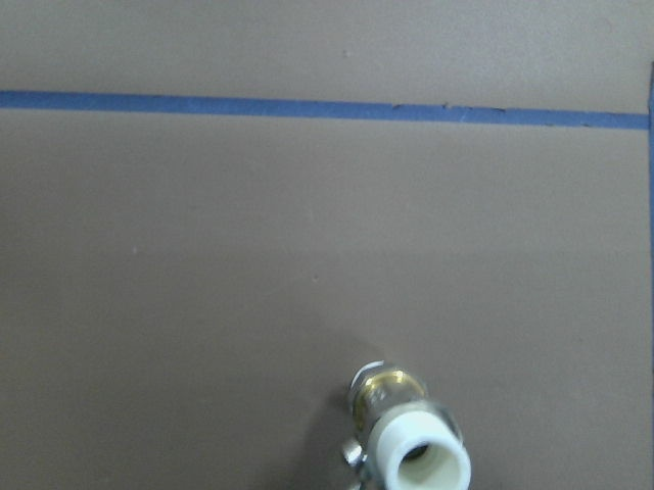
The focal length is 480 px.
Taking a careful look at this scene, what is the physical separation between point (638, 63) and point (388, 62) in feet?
0.519

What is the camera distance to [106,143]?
261 millimetres

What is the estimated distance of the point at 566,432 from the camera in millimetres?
284

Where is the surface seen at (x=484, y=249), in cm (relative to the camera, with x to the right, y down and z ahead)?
(9.3, 0.1, 28.2)

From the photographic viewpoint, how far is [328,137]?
0.274 metres

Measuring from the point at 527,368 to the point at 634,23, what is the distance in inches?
8.80

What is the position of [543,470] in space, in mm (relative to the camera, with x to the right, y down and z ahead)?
(128, 132, 282)

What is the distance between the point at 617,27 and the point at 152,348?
33.8 cm

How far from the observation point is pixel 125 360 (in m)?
0.260

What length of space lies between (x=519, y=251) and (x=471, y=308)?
4.5 centimetres

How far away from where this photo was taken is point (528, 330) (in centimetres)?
28.3

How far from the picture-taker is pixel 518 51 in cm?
28.6

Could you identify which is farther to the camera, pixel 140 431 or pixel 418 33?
pixel 418 33

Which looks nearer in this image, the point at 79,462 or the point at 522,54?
the point at 79,462

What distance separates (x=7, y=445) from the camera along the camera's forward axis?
0.252m

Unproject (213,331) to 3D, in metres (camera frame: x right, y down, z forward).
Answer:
(-0.064, 0.047, 0.265)

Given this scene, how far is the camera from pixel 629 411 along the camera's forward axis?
0.288 m

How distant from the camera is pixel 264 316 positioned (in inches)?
10.54

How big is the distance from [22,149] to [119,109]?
2.17 inches

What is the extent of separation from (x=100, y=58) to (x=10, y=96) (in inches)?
2.04

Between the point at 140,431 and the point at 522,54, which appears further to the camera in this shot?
the point at 522,54
